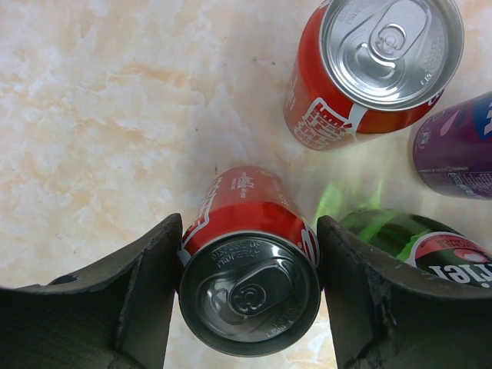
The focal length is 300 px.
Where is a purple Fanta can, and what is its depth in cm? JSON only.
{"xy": [453, 142], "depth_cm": 17.1}
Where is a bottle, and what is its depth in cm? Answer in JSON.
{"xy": [420, 241], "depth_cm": 12.9}
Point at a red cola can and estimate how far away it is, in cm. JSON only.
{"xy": [250, 291], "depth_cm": 10.5}
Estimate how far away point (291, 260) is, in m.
0.106
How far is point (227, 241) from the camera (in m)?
0.104
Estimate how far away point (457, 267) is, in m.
0.107
